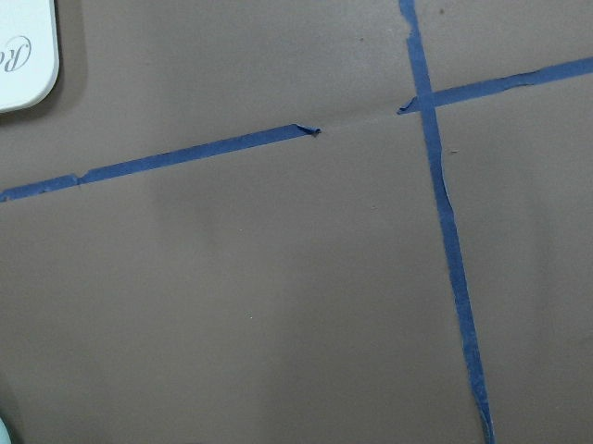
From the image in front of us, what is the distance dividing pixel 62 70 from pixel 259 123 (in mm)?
171

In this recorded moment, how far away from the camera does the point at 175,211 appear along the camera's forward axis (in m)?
0.324

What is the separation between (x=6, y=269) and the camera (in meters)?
0.351

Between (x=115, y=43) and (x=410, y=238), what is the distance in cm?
27.0

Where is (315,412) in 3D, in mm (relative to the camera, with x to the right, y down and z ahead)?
(13, 136, 303)

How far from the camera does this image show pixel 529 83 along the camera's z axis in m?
0.278

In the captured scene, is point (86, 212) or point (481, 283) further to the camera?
point (86, 212)

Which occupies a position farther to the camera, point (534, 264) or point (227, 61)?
point (227, 61)

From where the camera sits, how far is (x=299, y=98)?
1.005 ft

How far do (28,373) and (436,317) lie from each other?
32.3cm

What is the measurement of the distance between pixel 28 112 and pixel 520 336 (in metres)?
0.405

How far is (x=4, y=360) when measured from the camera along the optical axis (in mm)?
351

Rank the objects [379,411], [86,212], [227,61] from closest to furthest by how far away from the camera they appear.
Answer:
[379,411]
[227,61]
[86,212]

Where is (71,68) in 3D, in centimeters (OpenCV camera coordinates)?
(-18.0, -12.1, 34.1)

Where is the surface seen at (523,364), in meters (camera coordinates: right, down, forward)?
(0.147, 0.094, 0.278)

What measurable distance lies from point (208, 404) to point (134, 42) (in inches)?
11.10

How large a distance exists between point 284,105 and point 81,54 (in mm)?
173

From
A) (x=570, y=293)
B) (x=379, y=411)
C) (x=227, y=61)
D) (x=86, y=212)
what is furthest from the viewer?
(x=86, y=212)

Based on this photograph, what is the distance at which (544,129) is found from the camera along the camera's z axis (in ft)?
0.907

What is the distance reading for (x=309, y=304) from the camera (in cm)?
30.4

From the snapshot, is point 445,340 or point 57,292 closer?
point 445,340

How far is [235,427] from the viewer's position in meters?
0.313

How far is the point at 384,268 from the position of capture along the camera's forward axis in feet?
0.966
